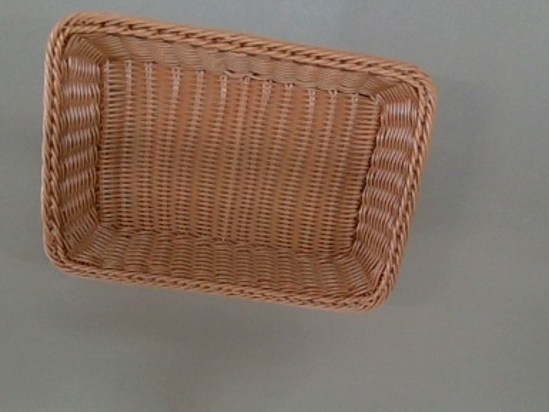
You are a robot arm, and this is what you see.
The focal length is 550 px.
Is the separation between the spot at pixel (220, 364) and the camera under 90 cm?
yes
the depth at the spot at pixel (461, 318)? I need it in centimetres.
It's roughly 64 cm from the lens.
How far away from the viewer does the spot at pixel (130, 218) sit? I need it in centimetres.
About 57 cm.
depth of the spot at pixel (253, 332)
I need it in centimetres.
Its depth is about 63 cm.
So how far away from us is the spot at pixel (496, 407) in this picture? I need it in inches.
Its depth is about 27 in.
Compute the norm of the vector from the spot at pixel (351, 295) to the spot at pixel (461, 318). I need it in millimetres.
167 mm
